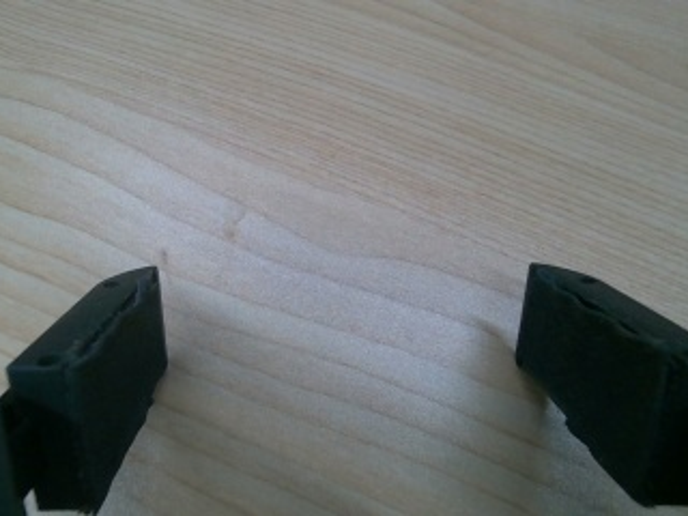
Say the depth of pixel (437, 119).
Answer: 14.1 centimetres.
Distance from camera: which is greater, pixel (63, 362) or pixel (570, 437)?
Answer: Pixel (570, 437).
Which object has the greater depth, pixel (35, 104) or pixel (237, 284)?
Answer: Pixel (35, 104).
